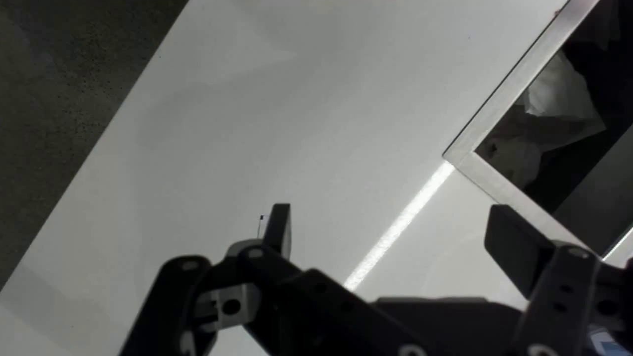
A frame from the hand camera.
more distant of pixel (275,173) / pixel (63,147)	pixel (63,147)
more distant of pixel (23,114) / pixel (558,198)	pixel (23,114)
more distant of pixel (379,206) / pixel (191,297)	pixel (379,206)
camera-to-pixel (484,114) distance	269 mm
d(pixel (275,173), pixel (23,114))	1193 mm
